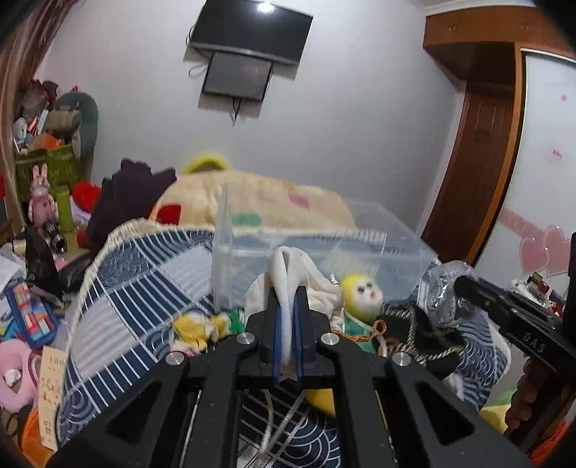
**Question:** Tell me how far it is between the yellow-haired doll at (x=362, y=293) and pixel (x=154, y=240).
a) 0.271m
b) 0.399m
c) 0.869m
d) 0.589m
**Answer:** a

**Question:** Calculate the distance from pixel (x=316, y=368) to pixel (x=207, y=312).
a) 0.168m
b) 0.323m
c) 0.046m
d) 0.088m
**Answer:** a

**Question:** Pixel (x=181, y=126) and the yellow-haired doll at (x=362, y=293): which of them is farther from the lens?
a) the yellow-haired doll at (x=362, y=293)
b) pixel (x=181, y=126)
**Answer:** b

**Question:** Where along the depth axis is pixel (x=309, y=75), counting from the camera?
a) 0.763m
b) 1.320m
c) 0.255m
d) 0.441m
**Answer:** b

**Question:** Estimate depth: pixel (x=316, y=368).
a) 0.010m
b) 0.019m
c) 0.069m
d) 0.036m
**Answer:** c

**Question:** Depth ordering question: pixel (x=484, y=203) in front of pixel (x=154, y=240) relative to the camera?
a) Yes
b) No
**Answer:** b

